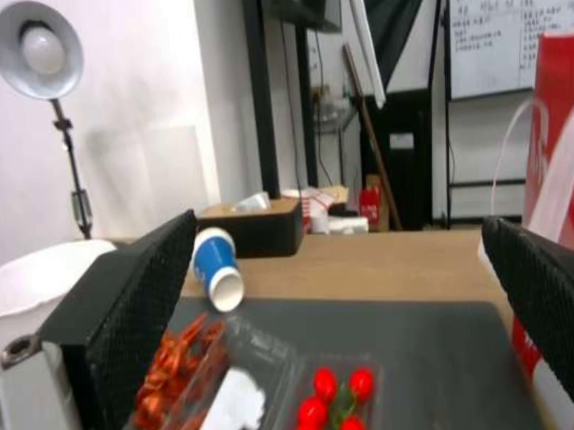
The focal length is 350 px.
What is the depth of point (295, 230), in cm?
77.8
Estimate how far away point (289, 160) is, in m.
1.293
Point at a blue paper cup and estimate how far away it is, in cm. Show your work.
Position in the image: (214, 265)
Edge pixels: (195, 275), (236, 265)
Apparent size = sqrt((236 - 195)^2 + (275 - 265)^2) = 42 px
Real size ≈ 7.9 cm
Depth = focal length * real size / apparent size = 350 * 7.9 / 42 = 65.8 cm
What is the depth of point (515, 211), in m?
2.590
